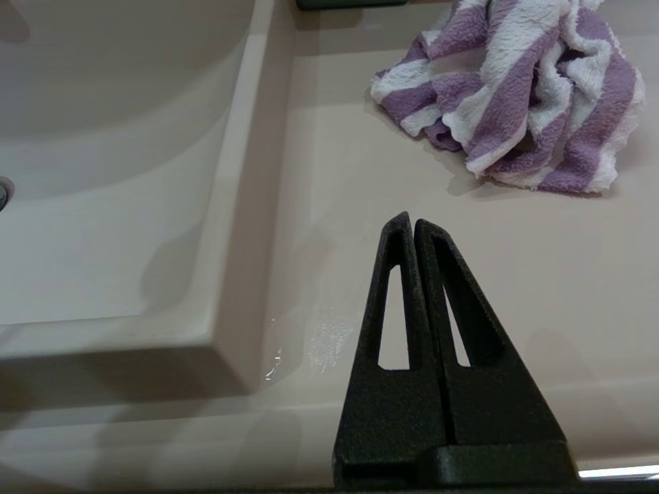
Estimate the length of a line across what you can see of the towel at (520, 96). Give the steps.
Physical size: about 17.2 cm
Edges: (371, 96), (644, 96)
Apparent size = 644 - 371 = 273 px
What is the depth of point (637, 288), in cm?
23.1
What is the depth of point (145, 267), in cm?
30.0
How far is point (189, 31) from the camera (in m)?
0.36
